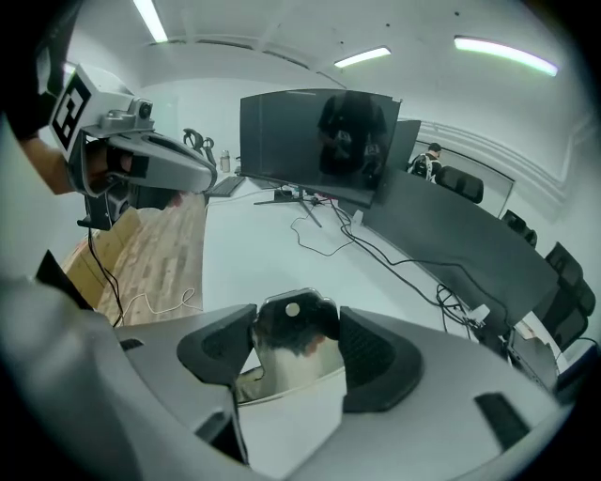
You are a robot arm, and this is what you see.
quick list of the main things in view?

A monitor, a white desk, cables, a keyboard, office chairs, ceiling lights, a person in the background, and grippers, one of them hand-held at left.

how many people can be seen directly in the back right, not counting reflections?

Just one

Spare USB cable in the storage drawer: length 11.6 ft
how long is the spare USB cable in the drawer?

11.6 ft

I'd like to know the distance between the spot at pixel 286,362 and pixel 331,240. I need it in centimeters. Reply in plain English.

Taking depth into account, the spot at pixel 286,362 and pixel 331,240 are 41.1 cm apart.

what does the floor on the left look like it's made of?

It looks like wood planks or a wood-effect laminate.

